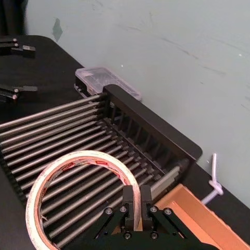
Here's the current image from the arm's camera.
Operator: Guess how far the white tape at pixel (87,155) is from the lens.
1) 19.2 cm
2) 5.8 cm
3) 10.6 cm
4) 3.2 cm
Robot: 1
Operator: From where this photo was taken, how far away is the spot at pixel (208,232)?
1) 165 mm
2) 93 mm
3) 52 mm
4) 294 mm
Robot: 4
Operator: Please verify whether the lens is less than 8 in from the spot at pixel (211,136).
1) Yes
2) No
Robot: 2
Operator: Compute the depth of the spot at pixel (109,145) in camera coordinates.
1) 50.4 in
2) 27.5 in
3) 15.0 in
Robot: 3
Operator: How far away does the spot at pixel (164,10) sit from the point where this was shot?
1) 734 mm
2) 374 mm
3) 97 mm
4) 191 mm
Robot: 2
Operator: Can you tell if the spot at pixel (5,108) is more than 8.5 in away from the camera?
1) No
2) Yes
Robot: 2
